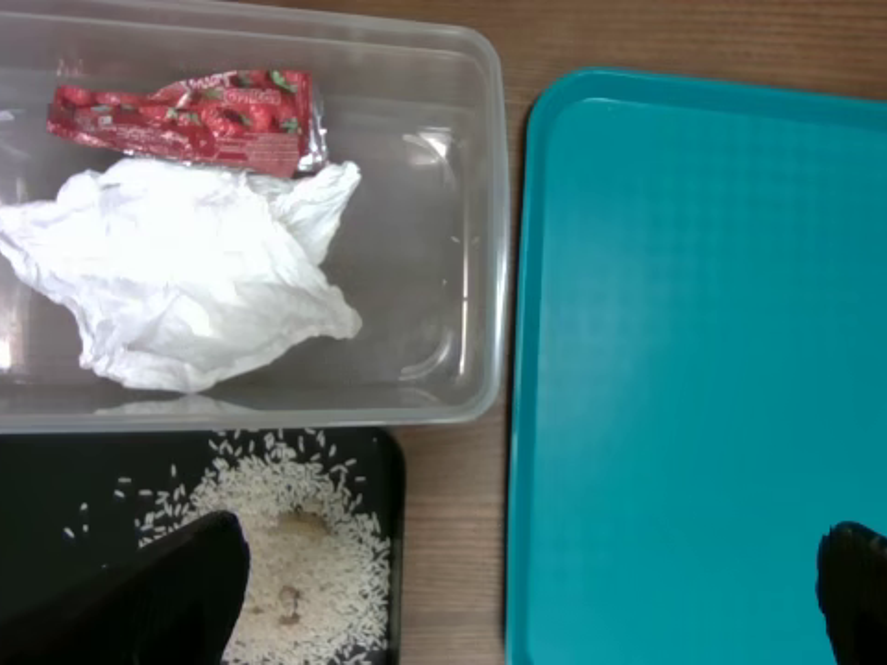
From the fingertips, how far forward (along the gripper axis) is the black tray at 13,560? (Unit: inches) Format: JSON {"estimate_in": 6.8}
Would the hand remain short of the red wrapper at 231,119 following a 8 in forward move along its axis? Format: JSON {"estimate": true}
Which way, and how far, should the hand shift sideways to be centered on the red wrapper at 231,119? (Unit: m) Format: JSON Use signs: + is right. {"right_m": -0.165}
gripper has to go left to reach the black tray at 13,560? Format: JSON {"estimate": true}
